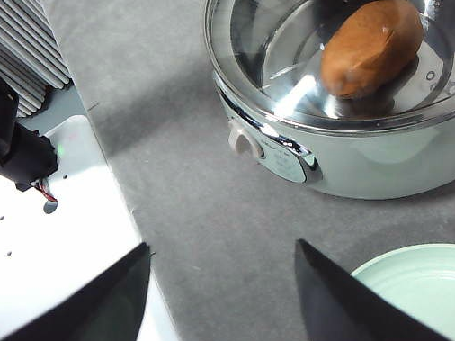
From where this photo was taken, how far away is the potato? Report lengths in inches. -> 12.0 in.
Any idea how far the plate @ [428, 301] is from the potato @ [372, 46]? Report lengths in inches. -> 7.8 in.
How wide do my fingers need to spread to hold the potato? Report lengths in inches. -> 2.5 in.
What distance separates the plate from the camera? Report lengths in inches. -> 12.2 in.
